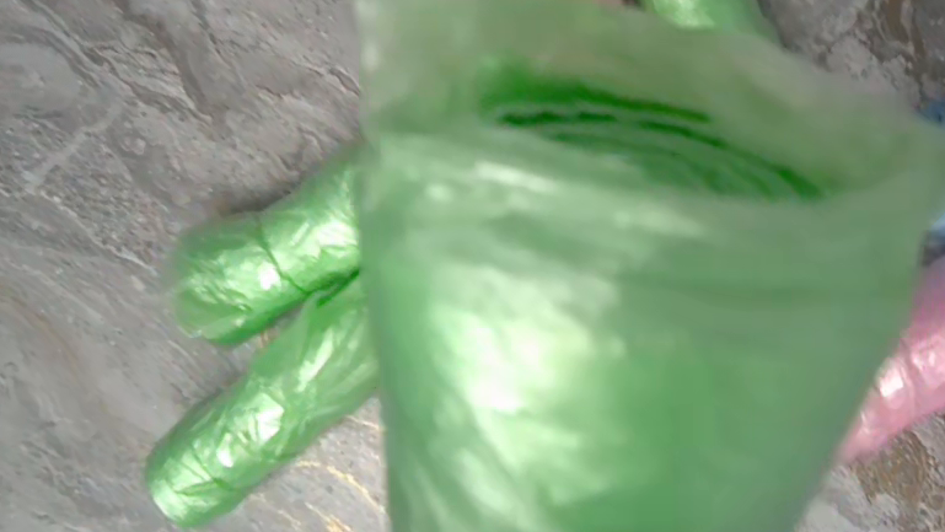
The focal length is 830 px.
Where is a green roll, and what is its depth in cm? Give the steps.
Pixel: (304, 385)
Opposite edges: (242, 377), (306, 446)
Size in pixels = √((306 - 242)² + (446 - 377)²) = 94 px
Physical size ≈ 3.2 cm
Depth = focal length · physical size / size in pixels = 830 · 3.2 / 94 = 28.3 cm
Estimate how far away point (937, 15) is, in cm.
29.0
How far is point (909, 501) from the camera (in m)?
0.295
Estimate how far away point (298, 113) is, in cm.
32.2
